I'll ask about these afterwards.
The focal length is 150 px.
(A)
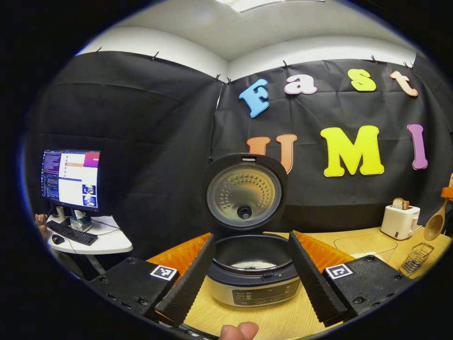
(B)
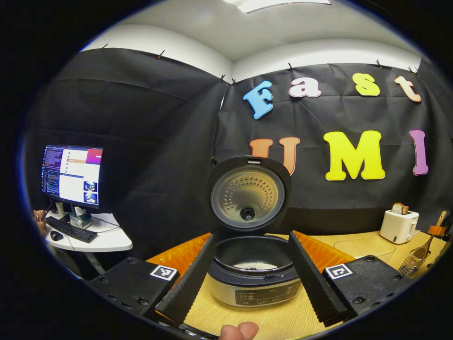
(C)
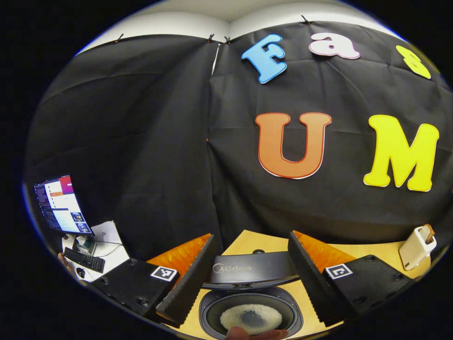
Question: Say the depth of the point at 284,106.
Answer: 51.5 cm.

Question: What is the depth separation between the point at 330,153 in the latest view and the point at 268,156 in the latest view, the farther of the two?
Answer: 16.1 cm.

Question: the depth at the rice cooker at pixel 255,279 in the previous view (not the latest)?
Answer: 16.6 cm.

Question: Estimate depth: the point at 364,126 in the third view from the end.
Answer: 45.8 cm.

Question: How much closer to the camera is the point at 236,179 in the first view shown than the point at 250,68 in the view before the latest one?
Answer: 106.0 cm.

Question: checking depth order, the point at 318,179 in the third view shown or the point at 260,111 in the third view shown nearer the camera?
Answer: The point at 318,179 in the third view shown.

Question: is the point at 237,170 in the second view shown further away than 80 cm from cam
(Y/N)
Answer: N.

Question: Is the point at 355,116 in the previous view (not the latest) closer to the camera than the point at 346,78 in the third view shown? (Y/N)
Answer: N.

